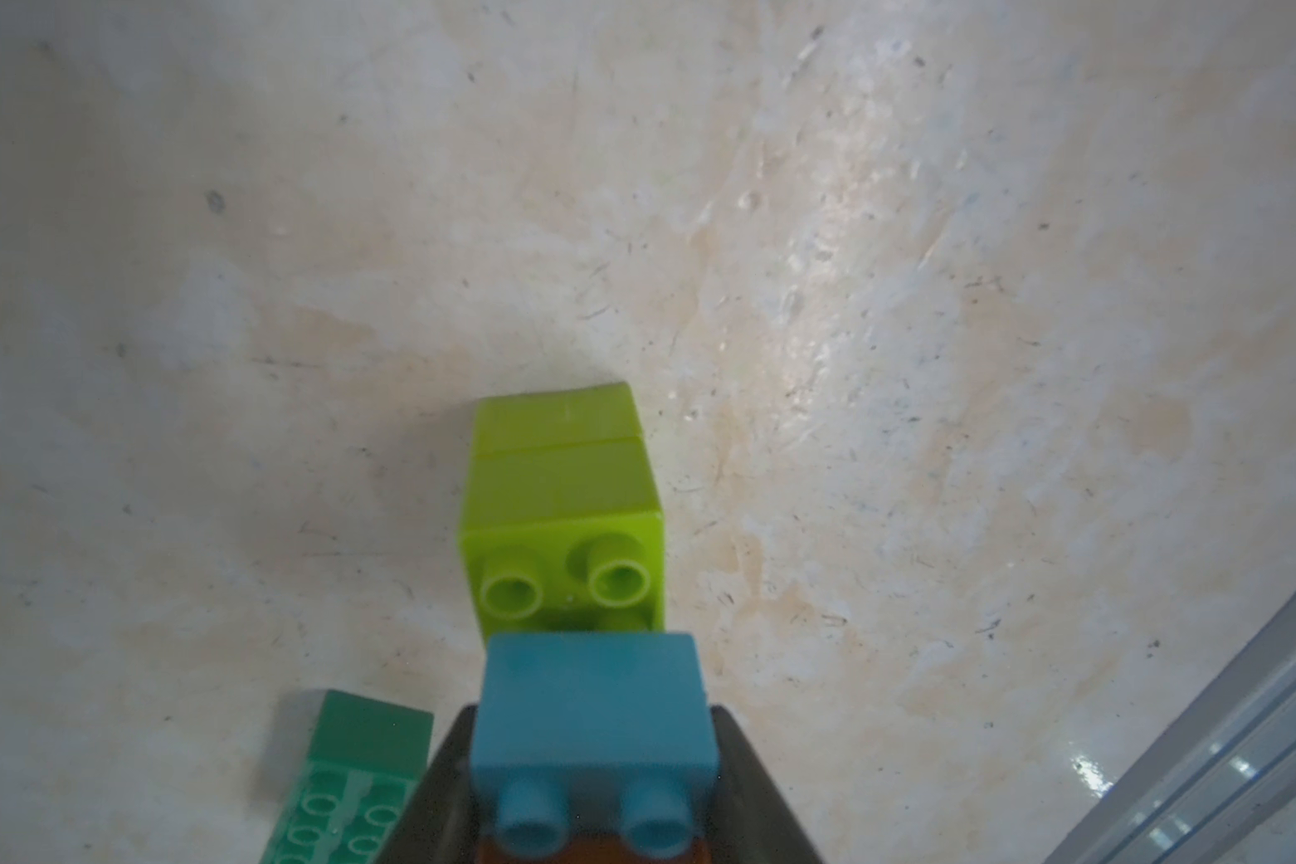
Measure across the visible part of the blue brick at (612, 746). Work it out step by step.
Actual size ≈ 3.1 cm
Edge pixels: (471, 746), (716, 746)
Size in pixels = 716 − 471 = 245 px
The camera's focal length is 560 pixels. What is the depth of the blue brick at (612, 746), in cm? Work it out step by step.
Depth = focal length × actual size ÷ size in pixels = 560 × 3.1 ÷ 245 = 7.1 cm
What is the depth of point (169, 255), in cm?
9.2
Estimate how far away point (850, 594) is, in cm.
15.1
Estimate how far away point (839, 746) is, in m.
0.19
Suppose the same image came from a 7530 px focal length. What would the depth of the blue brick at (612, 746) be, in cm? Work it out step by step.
Depth = focal length × actual size ÷ size in pixels = 7530 × 3.1 ÷ 245 = 95.3 cm
